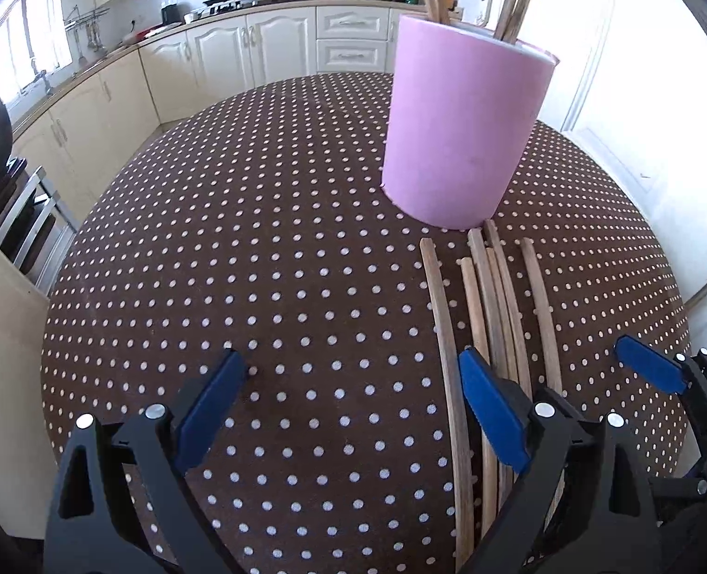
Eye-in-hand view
(1) Give me the depth of point x=355, y=307. Give it in mm. Answer in JSON.
Solution: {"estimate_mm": 126}
(2) Which would the camera see as farther away: point x=189, y=120 or point x=200, y=68? Answer in JSON.
Solution: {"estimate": "point x=200, y=68"}
(3) Camera distance of point x=573, y=283 in mm? Answer in JSON.
Solution: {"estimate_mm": 136}
(4) Which one is closer up, point x=558, y=204 or point x=203, y=87? Answer in JSON.
Solution: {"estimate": "point x=558, y=204"}
(5) Give me the direct distance from point x=573, y=283 to point x=189, y=120. Give it in mm. Answer in JSON.
Solution: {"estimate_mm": 365}
(6) Is point x=419, y=70 nearer than 200 millimeters to the camera or not? Answer in JSON.
Solution: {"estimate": true}
